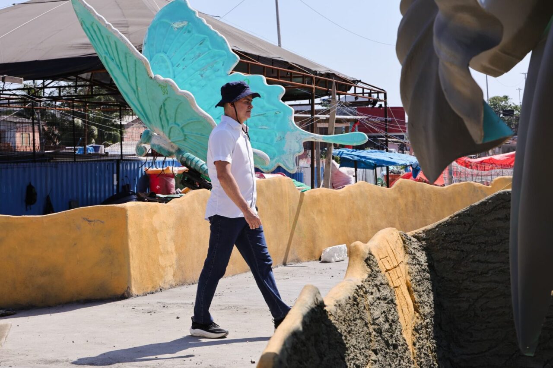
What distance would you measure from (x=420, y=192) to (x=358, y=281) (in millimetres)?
9652

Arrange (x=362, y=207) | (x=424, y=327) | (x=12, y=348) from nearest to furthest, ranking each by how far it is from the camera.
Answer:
(x=424, y=327) → (x=12, y=348) → (x=362, y=207)

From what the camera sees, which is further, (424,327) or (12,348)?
(12,348)

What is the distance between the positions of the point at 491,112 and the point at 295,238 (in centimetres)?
811

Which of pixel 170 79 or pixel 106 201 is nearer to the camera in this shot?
pixel 170 79

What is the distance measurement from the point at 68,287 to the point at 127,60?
3.68 meters

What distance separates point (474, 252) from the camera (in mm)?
4312

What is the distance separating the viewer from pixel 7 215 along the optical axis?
22.1 ft

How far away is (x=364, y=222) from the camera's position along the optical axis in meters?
11.5

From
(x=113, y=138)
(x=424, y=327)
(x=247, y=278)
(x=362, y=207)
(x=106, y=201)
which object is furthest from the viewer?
(x=113, y=138)

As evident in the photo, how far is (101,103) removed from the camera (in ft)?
65.7

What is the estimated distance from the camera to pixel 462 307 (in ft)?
14.1

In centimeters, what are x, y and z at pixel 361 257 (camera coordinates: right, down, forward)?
(42, 36, 335)

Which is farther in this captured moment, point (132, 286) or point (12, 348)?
point (132, 286)

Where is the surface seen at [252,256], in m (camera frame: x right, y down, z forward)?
(-0.17, 0.53, 4.98)

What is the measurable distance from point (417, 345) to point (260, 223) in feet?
5.34

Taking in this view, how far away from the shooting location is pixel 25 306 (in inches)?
267

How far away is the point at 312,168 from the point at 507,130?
1414 centimetres

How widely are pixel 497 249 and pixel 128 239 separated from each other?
12.4 feet

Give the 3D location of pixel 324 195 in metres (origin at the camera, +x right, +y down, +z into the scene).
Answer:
(0.74, 0.17, 10.59)

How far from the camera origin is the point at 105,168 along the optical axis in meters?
18.6

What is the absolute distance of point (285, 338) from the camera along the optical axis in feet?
7.07

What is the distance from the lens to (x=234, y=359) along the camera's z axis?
458cm
